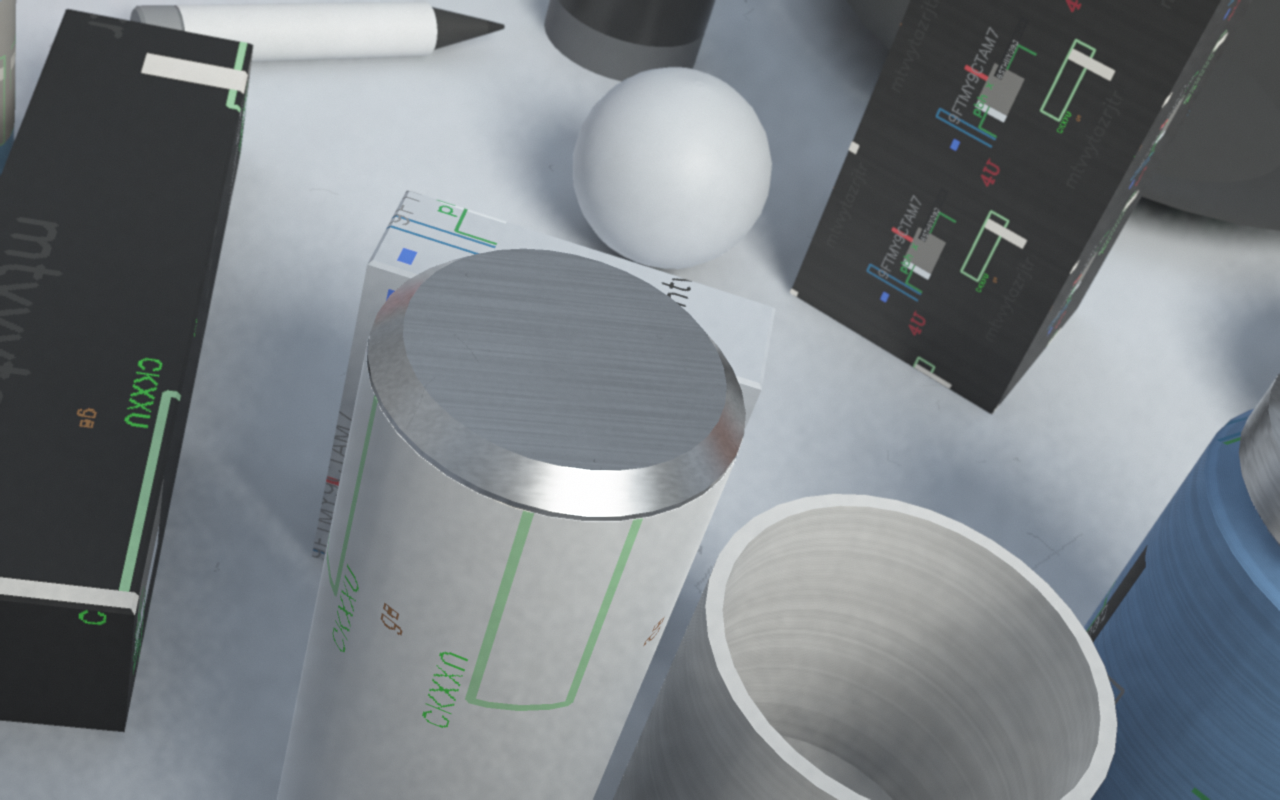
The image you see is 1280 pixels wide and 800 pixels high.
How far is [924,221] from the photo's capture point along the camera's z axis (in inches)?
17.38

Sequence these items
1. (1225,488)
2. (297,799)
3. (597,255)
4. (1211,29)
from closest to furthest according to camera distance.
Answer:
(297,799)
(1225,488)
(597,255)
(1211,29)

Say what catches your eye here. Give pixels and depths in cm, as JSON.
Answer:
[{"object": "box", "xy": [103, 344], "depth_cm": 33.4}, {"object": "marker", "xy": [324, 27], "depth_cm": 49.3}]

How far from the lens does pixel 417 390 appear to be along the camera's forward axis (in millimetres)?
205

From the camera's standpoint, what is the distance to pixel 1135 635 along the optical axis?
0.315 metres

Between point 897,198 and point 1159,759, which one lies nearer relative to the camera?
point 1159,759

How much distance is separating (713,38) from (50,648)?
1.205 ft

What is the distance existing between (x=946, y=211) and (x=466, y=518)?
26.4 cm

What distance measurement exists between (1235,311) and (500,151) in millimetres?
251

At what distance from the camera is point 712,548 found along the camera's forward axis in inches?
15.35

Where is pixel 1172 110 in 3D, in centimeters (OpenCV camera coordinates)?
(13.9, -7.6, 41.9)

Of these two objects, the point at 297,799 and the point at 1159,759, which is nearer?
the point at 297,799

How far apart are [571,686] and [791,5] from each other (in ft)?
1.458

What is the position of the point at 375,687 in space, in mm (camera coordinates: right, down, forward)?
(-38, 42, 231)

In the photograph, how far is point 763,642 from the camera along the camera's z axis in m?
0.323

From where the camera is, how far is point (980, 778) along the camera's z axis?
1.040 feet

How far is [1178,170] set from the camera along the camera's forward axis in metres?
0.594

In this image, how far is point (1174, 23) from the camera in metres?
0.381
